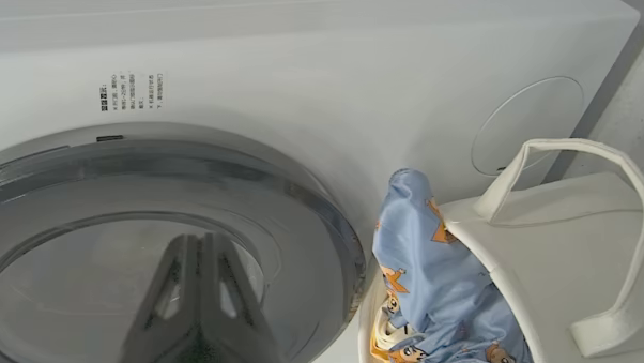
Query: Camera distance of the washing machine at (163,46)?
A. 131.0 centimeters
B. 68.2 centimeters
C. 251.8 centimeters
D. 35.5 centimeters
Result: D
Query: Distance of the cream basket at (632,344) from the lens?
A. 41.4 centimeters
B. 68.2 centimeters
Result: A
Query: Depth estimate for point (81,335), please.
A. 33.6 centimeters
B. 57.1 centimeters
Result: B
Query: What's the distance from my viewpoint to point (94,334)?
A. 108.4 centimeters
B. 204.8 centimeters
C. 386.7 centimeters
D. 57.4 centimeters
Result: D
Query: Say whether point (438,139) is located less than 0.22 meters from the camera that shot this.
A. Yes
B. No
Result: B
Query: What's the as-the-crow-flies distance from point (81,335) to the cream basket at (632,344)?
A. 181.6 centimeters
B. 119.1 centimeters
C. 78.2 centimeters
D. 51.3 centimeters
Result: D
